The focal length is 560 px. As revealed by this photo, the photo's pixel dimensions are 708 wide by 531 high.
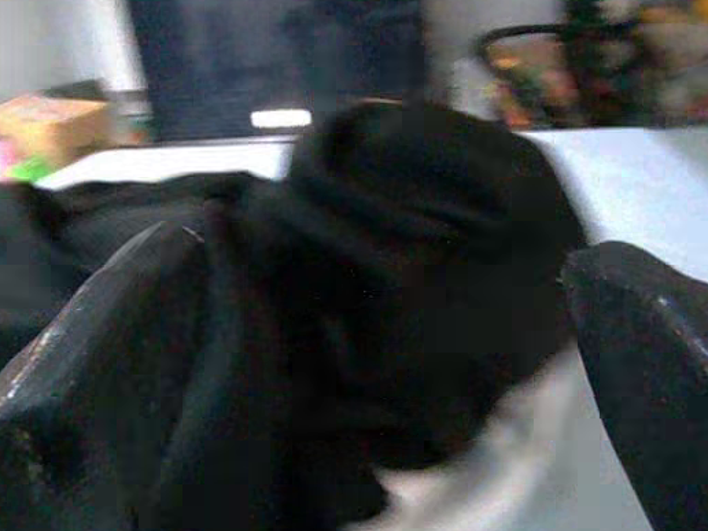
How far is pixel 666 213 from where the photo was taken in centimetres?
47.0

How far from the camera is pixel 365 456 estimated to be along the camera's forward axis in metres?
0.195

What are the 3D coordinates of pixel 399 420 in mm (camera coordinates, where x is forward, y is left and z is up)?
(202, -16, -55)

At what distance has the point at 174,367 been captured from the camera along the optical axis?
0.084 metres

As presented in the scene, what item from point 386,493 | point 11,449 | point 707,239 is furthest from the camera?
point 707,239

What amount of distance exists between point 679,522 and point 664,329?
0.079 feet

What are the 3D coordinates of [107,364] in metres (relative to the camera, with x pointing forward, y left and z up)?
(0.064, 0.029, -0.011)

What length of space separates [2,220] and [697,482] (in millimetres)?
175

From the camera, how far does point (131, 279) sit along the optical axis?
75mm

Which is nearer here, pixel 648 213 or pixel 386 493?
pixel 386 493

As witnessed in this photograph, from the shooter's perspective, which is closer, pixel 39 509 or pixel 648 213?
pixel 39 509

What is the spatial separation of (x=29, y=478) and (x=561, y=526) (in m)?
0.214

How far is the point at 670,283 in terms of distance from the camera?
0.257 feet

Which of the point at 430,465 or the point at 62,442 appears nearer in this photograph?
the point at 62,442

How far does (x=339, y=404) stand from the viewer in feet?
0.633

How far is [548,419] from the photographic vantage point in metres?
0.264

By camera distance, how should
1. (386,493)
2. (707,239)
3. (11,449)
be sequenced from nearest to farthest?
(11,449)
(386,493)
(707,239)

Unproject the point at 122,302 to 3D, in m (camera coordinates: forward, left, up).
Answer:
(0.070, 0.029, -0.005)

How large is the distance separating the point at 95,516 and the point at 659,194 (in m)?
0.541

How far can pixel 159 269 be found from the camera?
8.0cm

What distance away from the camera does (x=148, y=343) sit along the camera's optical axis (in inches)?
2.91
